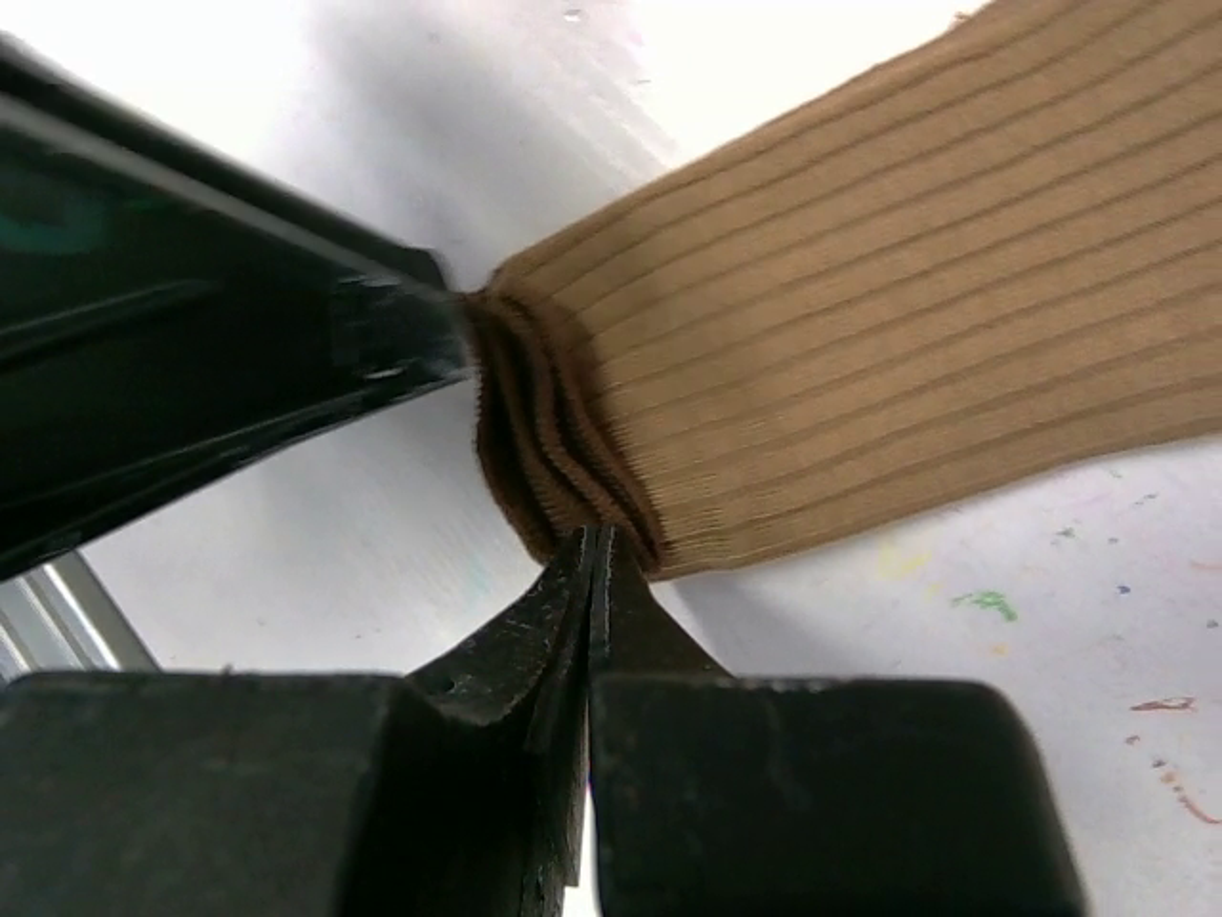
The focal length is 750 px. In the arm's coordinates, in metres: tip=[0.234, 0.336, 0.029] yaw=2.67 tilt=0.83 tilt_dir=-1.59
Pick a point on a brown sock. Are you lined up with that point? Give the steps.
Brown sock: at (930, 291)
Spot straight below the gripper: (639, 528)
Offset right in the picture ≈ 0.058 m
Offset up in the picture ≈ 0.049 m
Picture right, in the arm's axes = (cos(yaw), sin(yaw)) = (cos(2.67), sin(2.67)) = (-0.891, 0.454)
Picture up, in the arm's axes = (-sin(yaw), cos(yaw)) = (-0.454, -0.891)
Move = offset right · picture right + offset up · picture up = 0.058 · (-0.891, 0.454) + 0.049 · (-0.454, -0.891) = (-0.074, -0.017) m
Target = tip + move = (0.234, 0.336) + (-0.074, -0.017) = (0.160, 0.319) m
Distance to move = √((-0.074)² + (-0.017)²) = 0.076 m
Lined up (within 0.02 m)? 0.076 ≥ 0.02, so no
